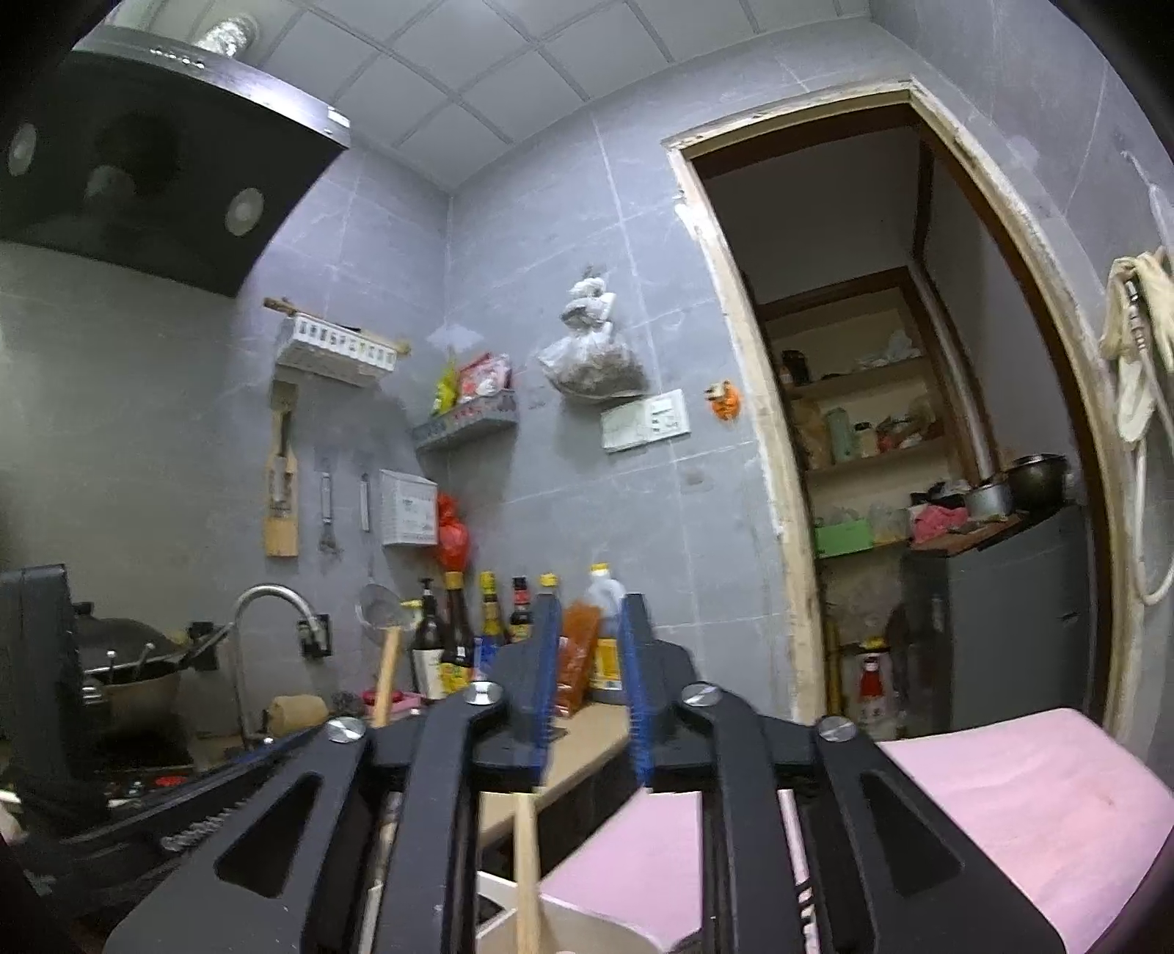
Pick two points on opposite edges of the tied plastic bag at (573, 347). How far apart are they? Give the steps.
Physical size ~ 16.5 cm
Edge pixels: (538, 361), (617, 332)
Apparent size = sqrt((617 - 538)**2 + (361 - 332)**2) = 84 px
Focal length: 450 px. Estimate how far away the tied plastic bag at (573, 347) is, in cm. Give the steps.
Depth = focal length * physical size / apparent size = 450 * 16.5 / 84 = 88.4 cm
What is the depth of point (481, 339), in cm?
111.6
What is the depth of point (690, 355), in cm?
81.9
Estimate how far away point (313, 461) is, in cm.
79.7
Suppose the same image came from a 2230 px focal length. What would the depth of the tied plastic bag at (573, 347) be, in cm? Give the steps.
Depth = focal length * physical size / apparent size = 2230 * 16.5 / 84 = 438.0 cm
